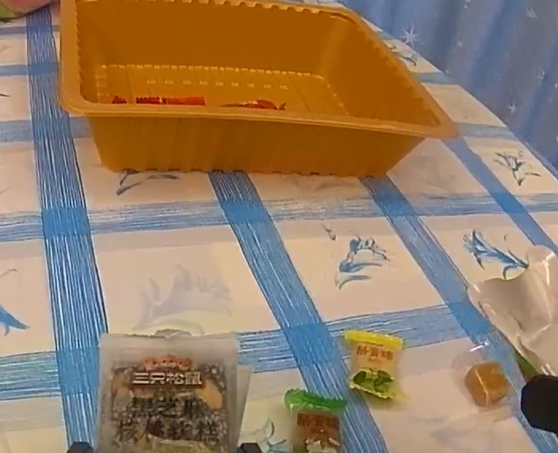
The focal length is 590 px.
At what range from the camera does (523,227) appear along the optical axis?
17.95 inches

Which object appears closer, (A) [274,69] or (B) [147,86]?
(B) [147,86]

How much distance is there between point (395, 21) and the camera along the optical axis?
0.92 m

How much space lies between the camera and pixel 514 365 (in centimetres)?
33.0

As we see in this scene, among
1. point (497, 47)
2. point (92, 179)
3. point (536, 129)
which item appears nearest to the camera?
point (92, 179)

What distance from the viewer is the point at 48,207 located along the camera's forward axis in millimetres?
346

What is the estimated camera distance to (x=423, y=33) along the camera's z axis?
0.94 m

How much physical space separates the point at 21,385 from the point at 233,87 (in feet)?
1.11

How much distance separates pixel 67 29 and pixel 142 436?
1.151 ft

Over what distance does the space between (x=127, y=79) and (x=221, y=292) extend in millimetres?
247

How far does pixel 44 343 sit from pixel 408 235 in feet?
0.82

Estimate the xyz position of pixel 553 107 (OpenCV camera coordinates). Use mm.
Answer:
(550, -247, 1078)

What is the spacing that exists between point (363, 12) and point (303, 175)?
22.73 inches

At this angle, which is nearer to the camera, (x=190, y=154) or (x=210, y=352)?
(x=210, y=352)

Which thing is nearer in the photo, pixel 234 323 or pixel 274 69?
pixel 234 323

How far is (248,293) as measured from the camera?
32.7 centimetres

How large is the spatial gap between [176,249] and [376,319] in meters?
0.12

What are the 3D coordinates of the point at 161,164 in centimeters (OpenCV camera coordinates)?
(-7.7, -4.2, 39.1)

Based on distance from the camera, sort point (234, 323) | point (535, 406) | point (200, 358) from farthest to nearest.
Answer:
point (234, 323)
point (535, 406)
point (200, 358)

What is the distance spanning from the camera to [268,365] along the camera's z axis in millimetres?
290

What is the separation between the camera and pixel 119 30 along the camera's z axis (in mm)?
486

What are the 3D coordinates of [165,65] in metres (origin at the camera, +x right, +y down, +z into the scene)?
(-0.097, -0.146, 0.515)

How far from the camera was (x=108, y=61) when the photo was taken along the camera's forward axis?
1.626 ft
